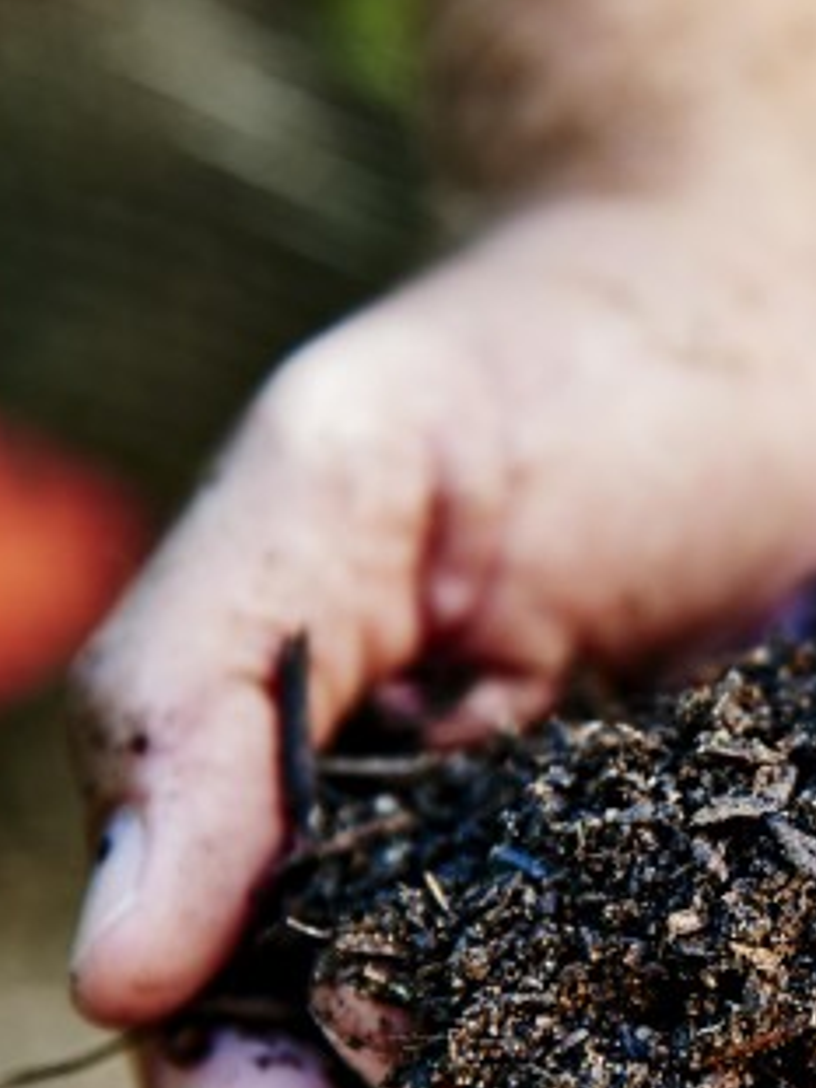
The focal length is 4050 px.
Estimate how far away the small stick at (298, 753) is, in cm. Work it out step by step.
Endpoints: (289, 636), (302, 833)
Physical span ≈ 2.0 cm
Apparent span = √((302 − 289)² + (833 − 636)²) = 197 px
Depth = focal length × physical span ÷ apparent span = 4050 × 2.0 ÷ 197 = 41.1 cm
